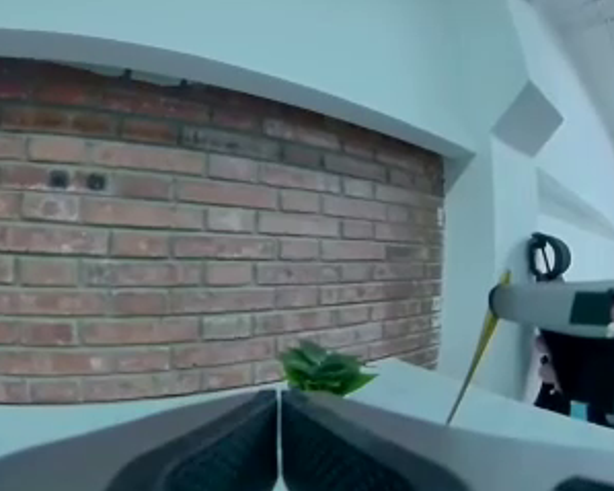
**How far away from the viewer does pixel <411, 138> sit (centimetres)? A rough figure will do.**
It's roughly 88 centimetres from the lens.

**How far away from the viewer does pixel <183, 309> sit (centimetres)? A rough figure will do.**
It's roughly 60 centimetres from the lens.

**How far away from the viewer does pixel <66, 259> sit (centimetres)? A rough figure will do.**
It's roughly 48 centimetres from the lens.

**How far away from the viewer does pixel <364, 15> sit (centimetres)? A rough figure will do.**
It's roughly 71 centimetres from the lens.

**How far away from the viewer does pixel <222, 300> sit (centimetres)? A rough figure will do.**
It's roughly 65 centimetres from the lens.

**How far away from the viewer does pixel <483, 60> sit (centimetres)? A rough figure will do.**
It's roughly 90 centimetres from the lens.

